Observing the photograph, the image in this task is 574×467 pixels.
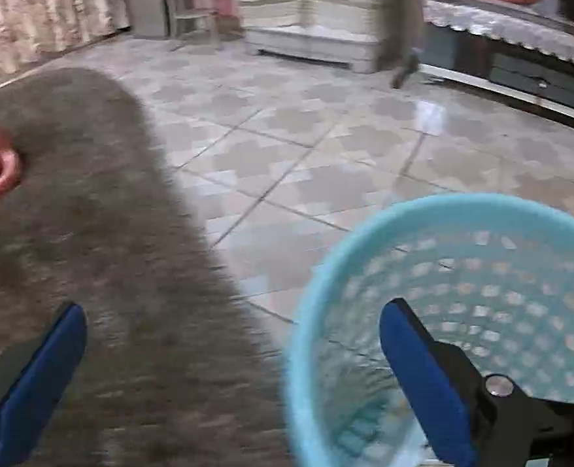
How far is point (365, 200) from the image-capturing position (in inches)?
42.22

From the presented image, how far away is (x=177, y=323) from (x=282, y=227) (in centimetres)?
81.3

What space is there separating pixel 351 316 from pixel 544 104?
1.773m

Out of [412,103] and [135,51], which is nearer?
[412,103]

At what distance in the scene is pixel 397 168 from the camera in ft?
3.908

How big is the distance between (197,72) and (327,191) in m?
1.134

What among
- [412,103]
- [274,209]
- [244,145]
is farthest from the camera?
[412,103]

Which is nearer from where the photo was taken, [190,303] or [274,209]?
[190,303]

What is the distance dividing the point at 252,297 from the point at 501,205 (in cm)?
63.6

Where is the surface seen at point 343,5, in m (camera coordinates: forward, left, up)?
(1.607, -0.286, 1.013)

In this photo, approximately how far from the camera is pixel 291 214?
1029mm

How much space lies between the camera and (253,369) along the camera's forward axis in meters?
0.173

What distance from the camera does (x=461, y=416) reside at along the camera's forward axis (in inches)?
2.83

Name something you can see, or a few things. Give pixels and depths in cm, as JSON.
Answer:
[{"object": "light blue basket", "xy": [491, 218], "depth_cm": 25.8}]

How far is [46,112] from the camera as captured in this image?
1.110 ft

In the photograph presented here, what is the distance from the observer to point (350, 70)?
5.973ft

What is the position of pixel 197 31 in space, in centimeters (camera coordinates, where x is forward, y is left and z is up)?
(242.2, 58.1, 135.2)

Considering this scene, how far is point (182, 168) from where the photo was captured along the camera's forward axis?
1188 millimetres
